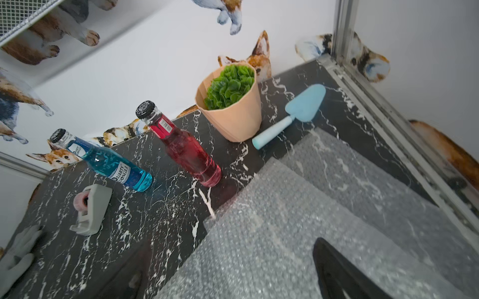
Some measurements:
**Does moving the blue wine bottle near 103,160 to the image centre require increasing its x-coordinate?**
Yes

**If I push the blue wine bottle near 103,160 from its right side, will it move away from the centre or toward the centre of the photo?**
Away from the centre

